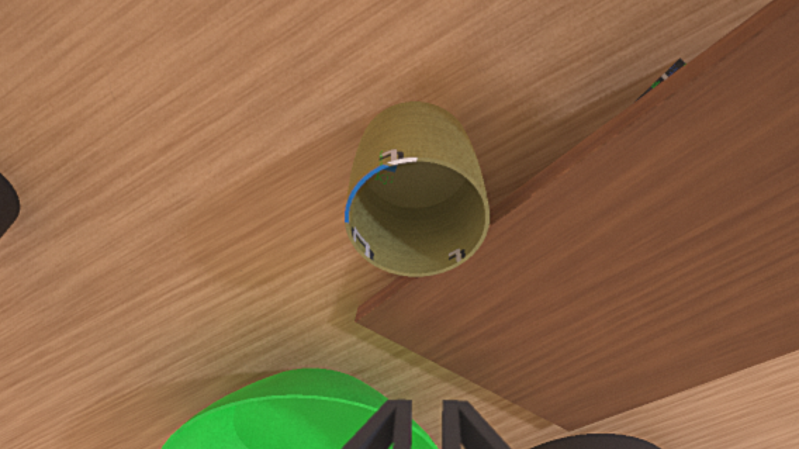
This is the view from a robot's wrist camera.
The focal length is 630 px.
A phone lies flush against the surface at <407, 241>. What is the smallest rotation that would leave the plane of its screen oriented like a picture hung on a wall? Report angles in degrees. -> 2°
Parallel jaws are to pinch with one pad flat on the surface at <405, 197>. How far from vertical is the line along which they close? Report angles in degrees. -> 0°
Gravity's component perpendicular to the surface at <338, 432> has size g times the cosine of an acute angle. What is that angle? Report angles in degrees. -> 0°
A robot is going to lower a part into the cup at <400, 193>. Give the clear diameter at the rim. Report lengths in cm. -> 4.6 cm
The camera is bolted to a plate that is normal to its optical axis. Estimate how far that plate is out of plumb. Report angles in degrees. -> 55°
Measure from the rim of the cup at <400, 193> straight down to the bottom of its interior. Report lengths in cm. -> 3.9 cm
